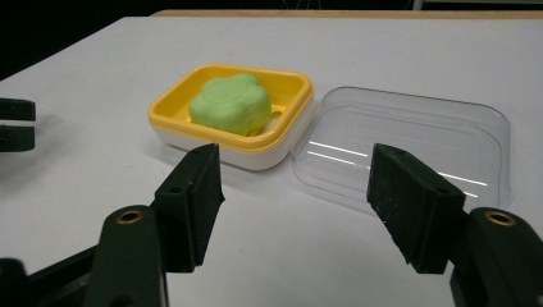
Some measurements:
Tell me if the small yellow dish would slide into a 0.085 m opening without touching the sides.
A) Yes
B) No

B) No

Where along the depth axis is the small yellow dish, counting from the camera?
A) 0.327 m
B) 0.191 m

B) 0.191 m

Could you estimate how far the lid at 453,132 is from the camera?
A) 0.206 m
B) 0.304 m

A) 0.206 m

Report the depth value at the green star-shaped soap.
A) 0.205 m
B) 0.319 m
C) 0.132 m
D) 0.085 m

A) 0.205 m

